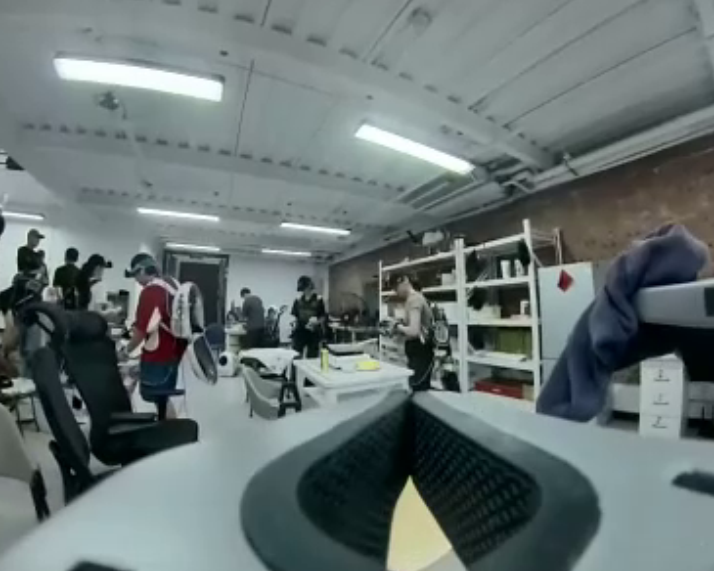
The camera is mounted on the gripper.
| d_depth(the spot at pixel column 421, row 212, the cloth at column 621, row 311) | 4.34 metres |
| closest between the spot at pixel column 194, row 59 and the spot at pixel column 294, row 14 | the spot at pixel column 294, row 14 |
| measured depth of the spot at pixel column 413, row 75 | 1.90 metres |
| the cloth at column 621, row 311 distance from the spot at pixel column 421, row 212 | 4.58 metres |
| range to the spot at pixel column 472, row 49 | 1.55 metres |
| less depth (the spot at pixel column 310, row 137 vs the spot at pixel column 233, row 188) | the spot at pixel column 310, row 137 |
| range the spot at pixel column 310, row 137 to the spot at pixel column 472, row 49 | 1.90 metres |
